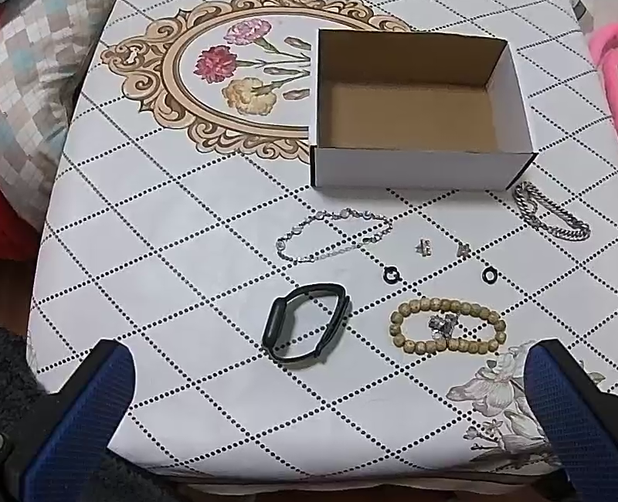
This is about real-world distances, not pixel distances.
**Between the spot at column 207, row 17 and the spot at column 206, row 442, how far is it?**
The segment joining the spot at column 206, row 442 and the spot at column 207, row 17 has a length of 42.5 centimetres.

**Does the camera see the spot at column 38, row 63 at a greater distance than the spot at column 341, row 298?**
yes

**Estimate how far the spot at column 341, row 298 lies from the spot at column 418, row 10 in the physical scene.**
The direct distance between the spot at column 418, row 10 and the spot at column 341, row 298 works out to 33.1 centimetres.

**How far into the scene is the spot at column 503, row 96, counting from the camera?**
The spot at column 503, row 96 is at a depth of 39.2 centimetres.

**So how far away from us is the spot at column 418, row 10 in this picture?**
From the viewpoint of this photo, the spot at column 418, row 10 is 46.6 centimetres away.

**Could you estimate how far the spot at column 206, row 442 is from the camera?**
The distance from the camera to the spot at column 206, row 442 is 34.4 centimetres.

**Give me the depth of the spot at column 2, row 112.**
The picture puts the spot at column 2, row 112 at a depth of 41.8 centimetres.

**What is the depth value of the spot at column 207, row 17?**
The estimated depth of the spot at column 207, row 17 from the camera is 46.8 centimetres.

